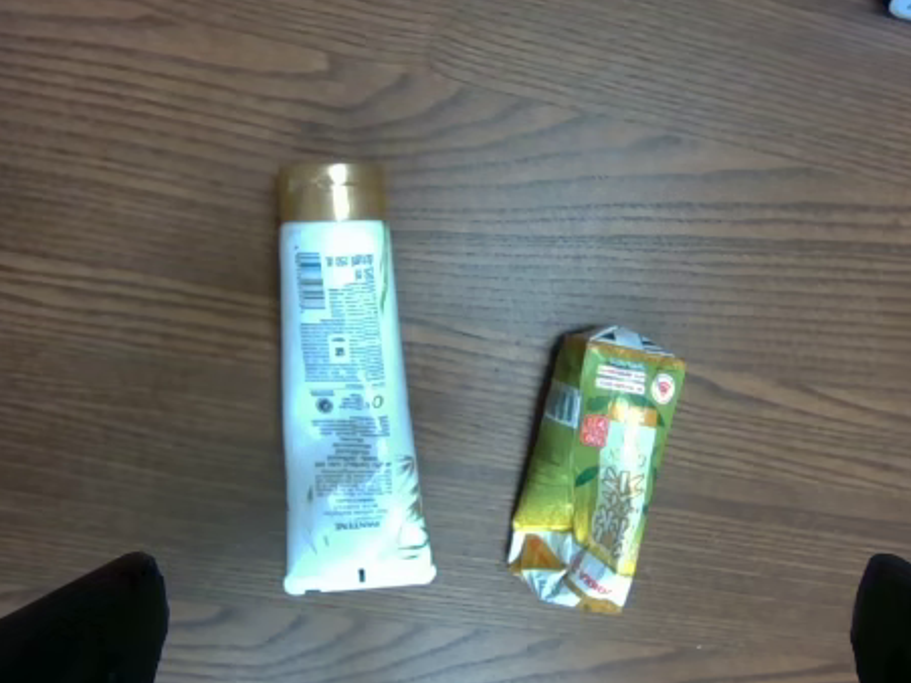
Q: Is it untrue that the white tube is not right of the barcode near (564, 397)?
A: No.
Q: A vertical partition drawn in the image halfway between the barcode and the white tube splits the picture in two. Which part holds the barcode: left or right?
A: Right.
